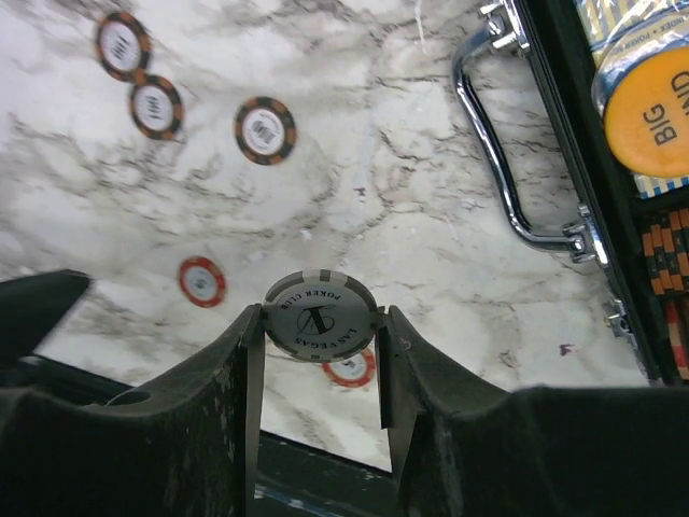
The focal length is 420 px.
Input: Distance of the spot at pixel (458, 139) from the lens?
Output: 8.9 in.
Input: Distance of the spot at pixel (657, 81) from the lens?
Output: 6.4 in.
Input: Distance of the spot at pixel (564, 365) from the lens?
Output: 10.0 in.
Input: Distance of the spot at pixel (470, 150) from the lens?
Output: 8.9 in.
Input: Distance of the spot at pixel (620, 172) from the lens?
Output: 6.9 in.
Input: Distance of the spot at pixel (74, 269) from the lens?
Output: 13.5 in.
